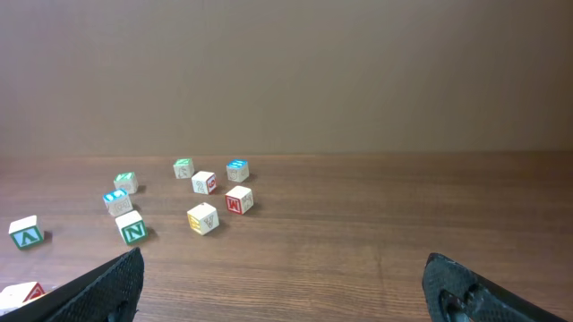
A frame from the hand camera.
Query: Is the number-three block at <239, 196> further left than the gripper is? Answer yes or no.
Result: yes
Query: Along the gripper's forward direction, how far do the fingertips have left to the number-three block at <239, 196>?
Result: approximately 30.3 cm
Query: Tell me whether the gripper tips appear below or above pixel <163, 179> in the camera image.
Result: below
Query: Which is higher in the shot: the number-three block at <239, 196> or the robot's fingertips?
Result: the number-three block at <239, 196>
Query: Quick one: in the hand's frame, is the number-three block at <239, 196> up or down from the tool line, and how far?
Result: down 16.0 cm
